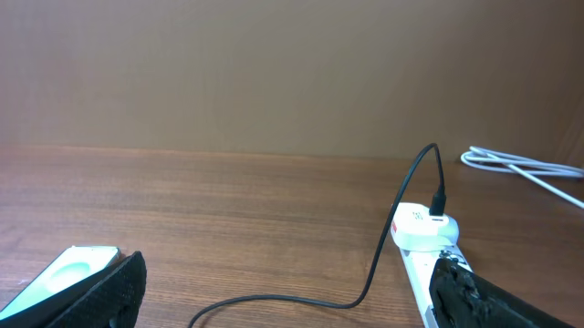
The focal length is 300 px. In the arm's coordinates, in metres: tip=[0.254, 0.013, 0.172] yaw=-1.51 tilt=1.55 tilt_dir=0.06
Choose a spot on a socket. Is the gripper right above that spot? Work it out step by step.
Socket: pixel (424, 229)
Going straight down, the gripper lands: below the image
Error right in the image ≈ 0.152 m
Error up in the image ≈ 0.195 m
Image right, in the arm's axes = (cos(yaw), sin(yaw)) = (cos(-1.51), sin(-1.51)) = (0.061, -0.998)
Image up, in the arm's axes = (-sin(yaw), cos(yaw)) = (0.998, 0.061)
Move = error right × image right + error up × image up = 0.152 × (0.061, -0.998) + 0.195 × (0.998, 0.061) = (0.204, -0.140) m
Target = tip + move = (0.254, 0.013) + (0.204, -0.140) = (0.458, -0.127) m
Distance to move = √(0.204² + (-0.140)²) = 0.247 m
Lined up (within 0.02 m)? 0.247 ≥ 0.02, so no
